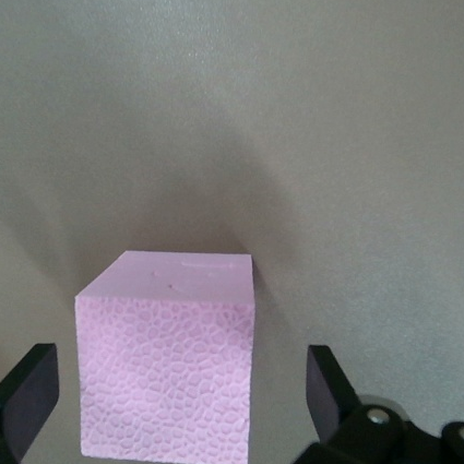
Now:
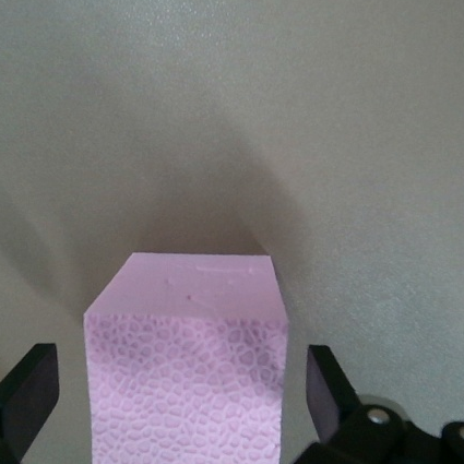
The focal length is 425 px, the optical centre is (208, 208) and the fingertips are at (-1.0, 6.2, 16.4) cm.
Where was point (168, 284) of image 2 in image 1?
[154, 275]
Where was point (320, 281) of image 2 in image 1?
[299, 278]
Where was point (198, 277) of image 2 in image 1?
[181, 271]
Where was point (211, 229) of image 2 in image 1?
[198, 229]
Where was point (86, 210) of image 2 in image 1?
[84, 210]
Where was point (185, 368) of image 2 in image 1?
[164, 347]
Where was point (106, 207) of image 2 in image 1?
[102, 208]
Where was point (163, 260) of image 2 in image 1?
[152, 257]
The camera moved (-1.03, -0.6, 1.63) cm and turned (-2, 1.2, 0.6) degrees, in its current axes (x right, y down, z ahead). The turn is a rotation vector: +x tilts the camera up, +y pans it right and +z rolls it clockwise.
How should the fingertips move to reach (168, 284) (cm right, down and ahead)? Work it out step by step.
Same point in image 1: (154, 275)
Lens distortion: small
With the camera's turn undone = (154, 275) rotated by (2, -1.2, -0.6) degrees = (146, 261)
Parallax in y = 261 - 284 = -23 px
Pixels from centre = 261 - 208 = 53 px
Depth = (focal length * move down - pixels from centre * move ahead) / parallax = (425 * (-0.6) - 53 * 1.63) / (-23) = (-255 - 86.39) / (-23) = -341.39 / (-23) = 14.8 cm
Right of the camera = (x - centre x) * depth / focal length = (168 - 208) * 14.8 / 425 = -1.4 cm
Down from the camera = (y - centre y) * depth / focal length = (284 - 208) * 14.8 / 425 = 2.6 cm
Offset = (right, down, depth) - fingertips = (-1.4, 2.6, 14.8) - (-1.0, 6.2, 16.4) = (-0.4, -3.6, -1.6) cm
Between the fingers? no
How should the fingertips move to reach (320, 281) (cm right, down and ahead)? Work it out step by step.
Same point in image 1: (299, 278)
Lens distortion: small
With the camera's turn undone = (299, 278) rotated by (2, -1.2, -0.6) degrees = (290, 262)
Parallax in x = 290 - 320 = -30 px
Pixels from centre = 290 - 208 = 82 px
Depth = (focal length * move right - pixels from centre * move ahead) / parallax = (425 * (-1.03) - 82 * 1.63) / (-30) = (-437.75 - 133.66) / (-30) = -571.41 / (-30) = 19.0 cm
Right of the camera = (x - centre x) * depth / focal length = (320 - 208) * 19.0 / 425 = 5.0 cm
Down from the camera = (y - centre y) * depth / focal length = (281 - 208) * 19.0 / 425 = 3.3 cm
Offset = (right, down, depth) - fingertips = (5.0, 3.3, 19.0) - (-1.0, 6.2, 16.4) = (6.0, -2.9, 2.6) cm
Between the fingers? no
